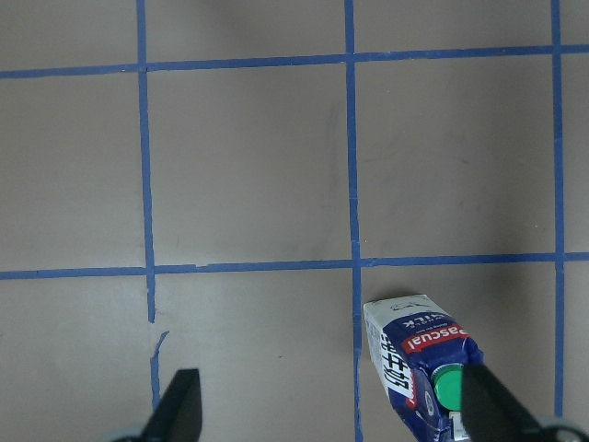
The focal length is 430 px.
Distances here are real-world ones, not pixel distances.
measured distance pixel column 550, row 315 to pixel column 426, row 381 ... 0.274m
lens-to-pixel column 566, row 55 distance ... 0.487m
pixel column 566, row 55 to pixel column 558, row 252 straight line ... 0.227m
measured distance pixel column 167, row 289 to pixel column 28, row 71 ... 0.305m
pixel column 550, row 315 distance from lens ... 0.505m
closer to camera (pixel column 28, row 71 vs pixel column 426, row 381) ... pixel column 426, row 381
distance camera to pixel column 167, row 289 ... 0.512m
